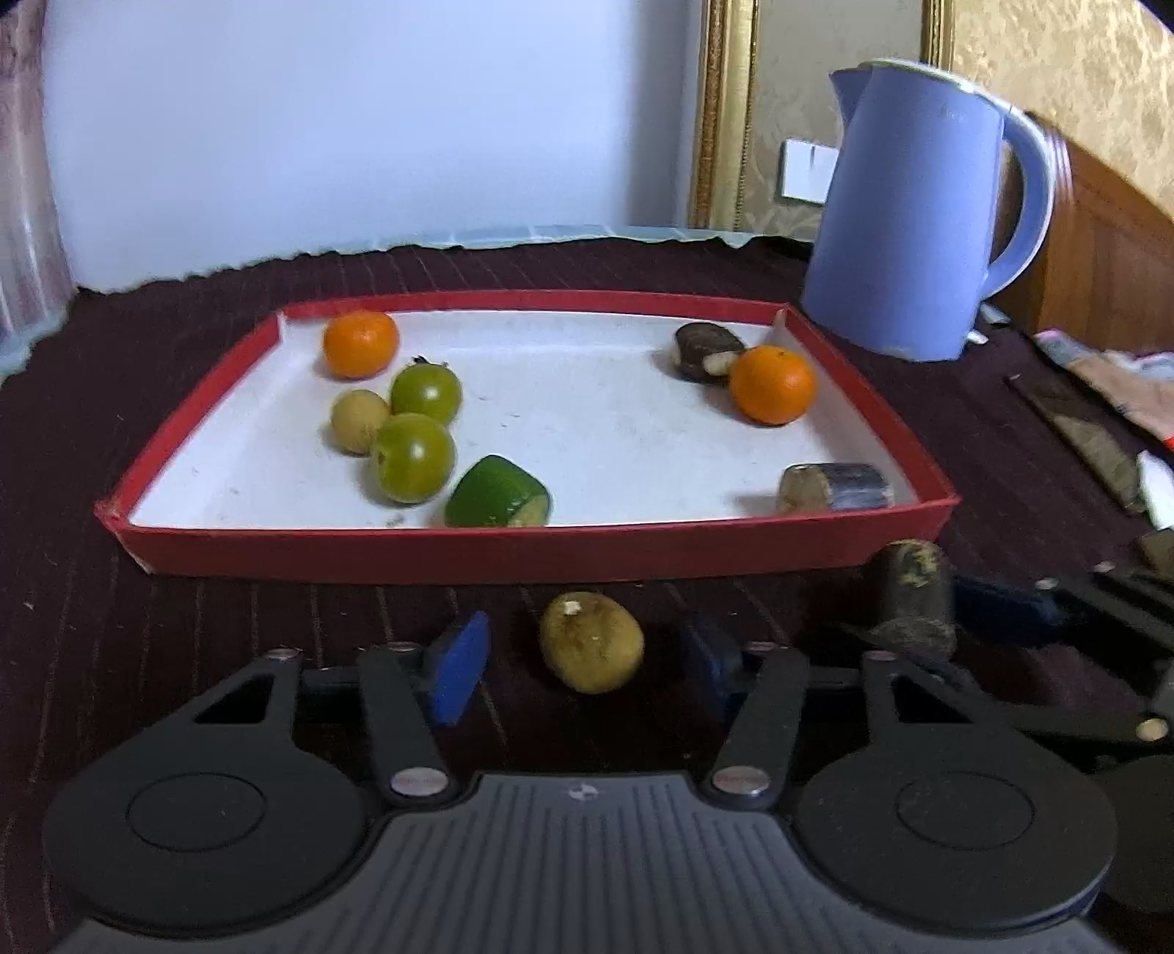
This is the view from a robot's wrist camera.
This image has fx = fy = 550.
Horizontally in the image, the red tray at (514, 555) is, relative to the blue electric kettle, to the left.
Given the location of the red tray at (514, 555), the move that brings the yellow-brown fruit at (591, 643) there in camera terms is 2.3 cm to the left, 2.1 cm up and 2.3 cm forward.
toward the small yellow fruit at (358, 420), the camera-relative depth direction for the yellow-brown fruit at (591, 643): farther
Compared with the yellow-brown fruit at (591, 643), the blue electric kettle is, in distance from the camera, farther.
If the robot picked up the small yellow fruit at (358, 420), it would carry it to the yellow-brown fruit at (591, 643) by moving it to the right in the frame.
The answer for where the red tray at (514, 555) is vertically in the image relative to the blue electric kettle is down.
